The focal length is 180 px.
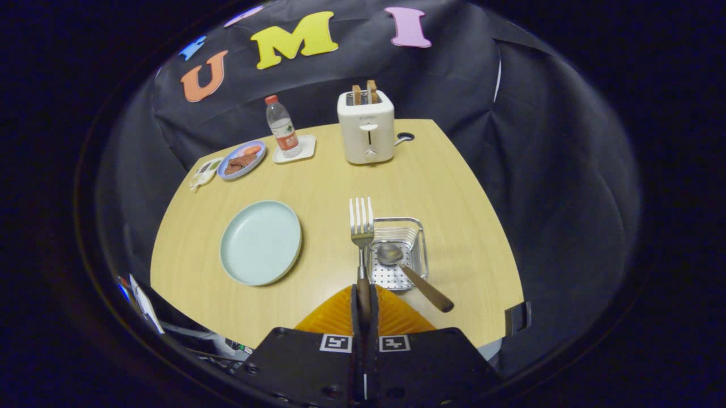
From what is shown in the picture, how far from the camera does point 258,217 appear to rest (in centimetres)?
37.1

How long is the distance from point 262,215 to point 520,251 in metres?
0.919

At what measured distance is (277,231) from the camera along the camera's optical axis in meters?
0.348

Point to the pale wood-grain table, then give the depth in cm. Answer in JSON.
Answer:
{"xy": [454, 186], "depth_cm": 39.9}

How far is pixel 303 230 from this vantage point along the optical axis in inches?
13.93

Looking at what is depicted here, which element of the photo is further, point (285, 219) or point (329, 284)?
point (285, 219)

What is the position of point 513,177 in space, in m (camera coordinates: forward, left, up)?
(0.568, -0.599, 0.146)

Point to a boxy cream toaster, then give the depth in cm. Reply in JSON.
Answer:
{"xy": [366, 128], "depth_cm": 34.9}

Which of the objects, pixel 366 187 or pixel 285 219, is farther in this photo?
pixel 366 187

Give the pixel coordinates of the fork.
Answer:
(361, 226)

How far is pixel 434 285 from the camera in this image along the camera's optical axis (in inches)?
10.32

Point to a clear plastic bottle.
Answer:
(282, 128)

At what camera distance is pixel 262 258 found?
0.311 metres

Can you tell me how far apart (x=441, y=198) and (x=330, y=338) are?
1.238 ft

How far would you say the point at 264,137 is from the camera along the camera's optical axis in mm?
639

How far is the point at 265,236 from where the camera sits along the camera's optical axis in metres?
0.342

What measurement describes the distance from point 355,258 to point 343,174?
0.245 metres

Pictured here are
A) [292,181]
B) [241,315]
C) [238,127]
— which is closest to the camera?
[241,315]

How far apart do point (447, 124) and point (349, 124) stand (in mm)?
582

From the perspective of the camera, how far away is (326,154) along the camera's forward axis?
507 millimetres

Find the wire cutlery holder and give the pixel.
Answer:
[390,280]

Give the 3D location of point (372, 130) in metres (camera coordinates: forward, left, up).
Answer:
(0.352, -0.008, 0.187)
